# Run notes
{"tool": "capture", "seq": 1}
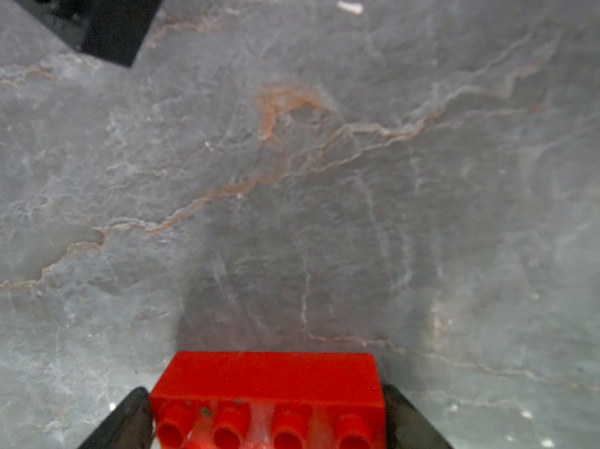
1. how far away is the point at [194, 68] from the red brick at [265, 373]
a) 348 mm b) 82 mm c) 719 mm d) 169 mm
b) 82 mm
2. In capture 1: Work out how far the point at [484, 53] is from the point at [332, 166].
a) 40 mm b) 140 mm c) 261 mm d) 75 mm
a) 40 mm
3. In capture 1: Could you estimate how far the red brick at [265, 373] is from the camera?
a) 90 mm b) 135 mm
a) 90 mm
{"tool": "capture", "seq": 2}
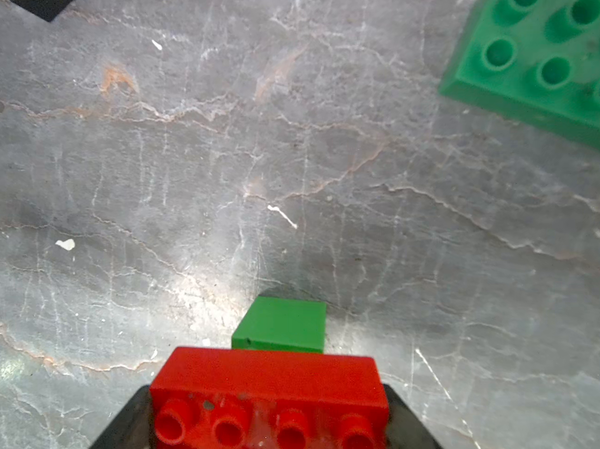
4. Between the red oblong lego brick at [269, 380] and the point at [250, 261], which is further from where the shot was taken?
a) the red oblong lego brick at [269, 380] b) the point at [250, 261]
b) the point at [250, 261]
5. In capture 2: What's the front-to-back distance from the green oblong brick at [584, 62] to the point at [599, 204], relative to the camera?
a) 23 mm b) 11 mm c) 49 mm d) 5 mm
a) 23 mm
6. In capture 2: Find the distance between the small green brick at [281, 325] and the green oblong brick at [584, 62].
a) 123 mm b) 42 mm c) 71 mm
a) 123 mm
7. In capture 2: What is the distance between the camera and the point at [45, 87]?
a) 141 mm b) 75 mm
a) 141 mm
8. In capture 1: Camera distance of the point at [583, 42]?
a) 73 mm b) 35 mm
a) 73 mm
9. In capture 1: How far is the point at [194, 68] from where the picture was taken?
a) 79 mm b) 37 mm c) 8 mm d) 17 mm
a) 79 mm
